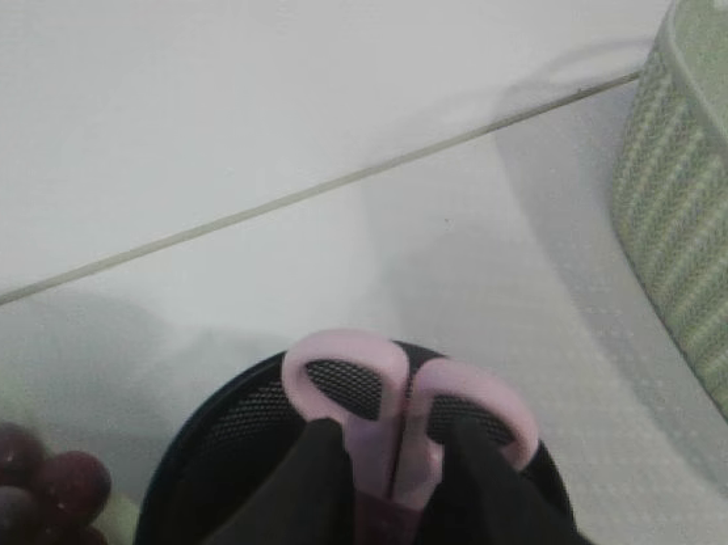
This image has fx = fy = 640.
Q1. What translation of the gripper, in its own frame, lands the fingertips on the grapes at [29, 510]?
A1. It's 8 cm left, 2 cm down and 1 cm forward in the gripper's frame.

